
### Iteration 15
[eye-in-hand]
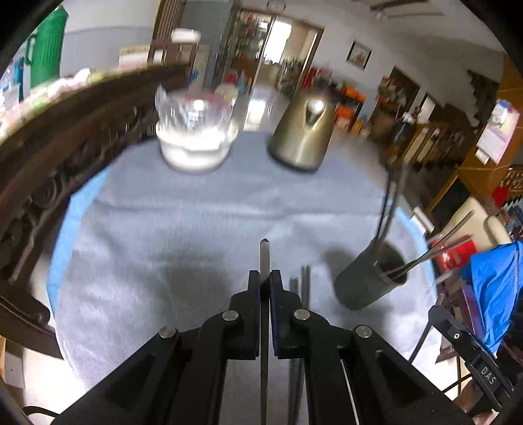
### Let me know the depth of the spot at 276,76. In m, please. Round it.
3.8

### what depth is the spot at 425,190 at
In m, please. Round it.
2.0

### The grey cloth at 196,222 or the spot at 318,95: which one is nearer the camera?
grey cloth at 196,222

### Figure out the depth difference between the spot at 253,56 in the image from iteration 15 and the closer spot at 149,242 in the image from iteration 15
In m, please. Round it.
2.8

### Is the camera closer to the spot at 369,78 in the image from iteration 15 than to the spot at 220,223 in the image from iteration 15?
no


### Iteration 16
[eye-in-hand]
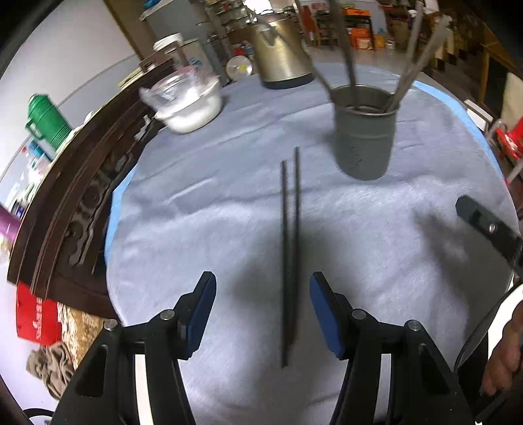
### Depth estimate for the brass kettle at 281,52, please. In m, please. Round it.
0.3


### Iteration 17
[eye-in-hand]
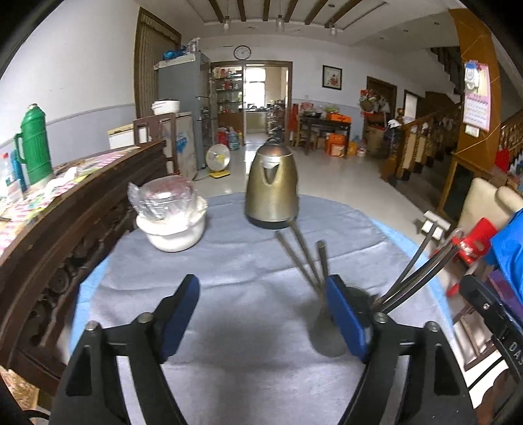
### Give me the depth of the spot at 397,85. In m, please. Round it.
3.3

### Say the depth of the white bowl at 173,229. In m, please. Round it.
0.4

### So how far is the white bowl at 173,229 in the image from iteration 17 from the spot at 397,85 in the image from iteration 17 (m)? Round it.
5.8

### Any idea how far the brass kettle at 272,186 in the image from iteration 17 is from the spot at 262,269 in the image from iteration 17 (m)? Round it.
0.2

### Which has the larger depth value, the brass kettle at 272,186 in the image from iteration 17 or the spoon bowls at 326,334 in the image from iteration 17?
brass kettle

